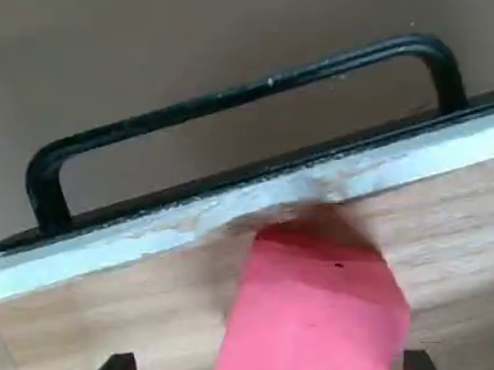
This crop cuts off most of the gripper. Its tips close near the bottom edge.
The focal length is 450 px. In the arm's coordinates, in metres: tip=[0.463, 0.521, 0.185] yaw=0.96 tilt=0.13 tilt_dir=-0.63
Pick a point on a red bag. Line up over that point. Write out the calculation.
Red bag: at (310, 351)
Spot straight below the gripper: (274, 354)
Error right in the picture ≈ 0.012 m
Error up in the picture ≈ 0.001 m
Picture right, in the arm's axes = (cos(yaw), sin(yaw)) = (cos(0.96), sin(0.96)) = (0.574, 0.819)
Picture up, in the arm's axes = (-sin(yaw), cos(yaw)) = (-0.819, 0.574)
Move = error right × picture right + error up × picture up = 0.012 × (0.574, 0.819) + 0.001 × (-0.819, 0.574) = (0.006, 0.010) m
New position = tip + move = (0.463, 0.521) + (0.006, 0.010) = (0.469, 0.531) m
Distance to move = √(0.006² + 0.010²) = 0.012 m
Lined up already (within 0.02 m)? 0.012 < 0.02, so yes
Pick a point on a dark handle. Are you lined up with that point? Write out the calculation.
Dark handle: at (237, 97)
Spot straight below the gripper: (274, 354)
Error right in the picture ≈ -0.013 m
Error up in the picture ≈ 0.085 m
Picture right, in the arm's axes = (cos(yaw), sin(yaw)) = (cos(0.96), sin(0.96)) = (0.574, 0.819)
Picture up, in the arm's axes = (-sin(yaw), cos(yaw)) = (-0.819, 0.574)
Move = error right × picture right + error up × picture up = -0.013 × (0.574, 0.819) + 0.085 × (-0.819, 0.574) = (-0.077, 0.038) m
New position = tip + move = (0.463, 0.521) + (-0.077, 0.038) = (0.386, 0.559) m
Distance to move = √((-0.077)² + 0.038²) = 0.086 m
Lined up (within 0.02 m)? 0.086 ≥ 0.02, so no
